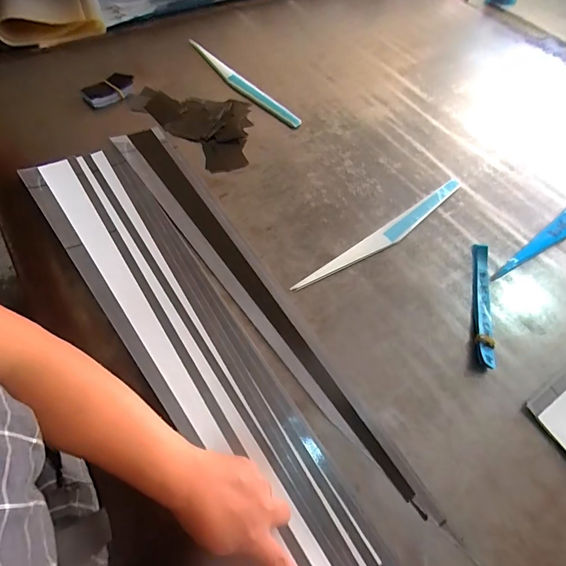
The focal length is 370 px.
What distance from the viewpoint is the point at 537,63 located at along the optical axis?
39.46 inches

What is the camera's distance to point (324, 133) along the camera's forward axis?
0.75 m

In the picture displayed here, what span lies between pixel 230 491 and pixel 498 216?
2.084ft

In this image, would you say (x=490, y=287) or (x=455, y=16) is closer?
(x=490, y=287)

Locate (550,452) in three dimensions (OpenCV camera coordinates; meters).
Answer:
(0.333, 0.209, 0.501)

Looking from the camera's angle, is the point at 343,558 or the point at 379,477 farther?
the point at 379,477

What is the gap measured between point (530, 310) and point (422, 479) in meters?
0.33

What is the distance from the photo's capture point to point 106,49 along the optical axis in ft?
2.88

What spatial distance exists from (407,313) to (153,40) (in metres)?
0.83

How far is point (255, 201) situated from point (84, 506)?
480 millimetres

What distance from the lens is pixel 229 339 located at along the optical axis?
51.3 cm

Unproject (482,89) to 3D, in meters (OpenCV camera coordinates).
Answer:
(0.481, -0.470, 0.894)

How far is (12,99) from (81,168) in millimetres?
292

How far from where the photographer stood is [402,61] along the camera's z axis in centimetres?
87.8

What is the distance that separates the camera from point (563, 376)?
55.6cm

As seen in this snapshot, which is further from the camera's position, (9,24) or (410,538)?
(9,24)

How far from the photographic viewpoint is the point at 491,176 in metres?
0.75

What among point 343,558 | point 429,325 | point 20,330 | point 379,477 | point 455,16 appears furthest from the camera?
point 455,16

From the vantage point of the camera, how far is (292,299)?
0.56 meters

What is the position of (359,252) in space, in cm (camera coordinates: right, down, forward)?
(12.5, -5.2, 61.7)

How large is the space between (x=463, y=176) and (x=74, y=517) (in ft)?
2.59

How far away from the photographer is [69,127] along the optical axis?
2.419ft

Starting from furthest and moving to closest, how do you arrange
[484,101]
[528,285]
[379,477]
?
[484,101] > [528,285] > [379,477]
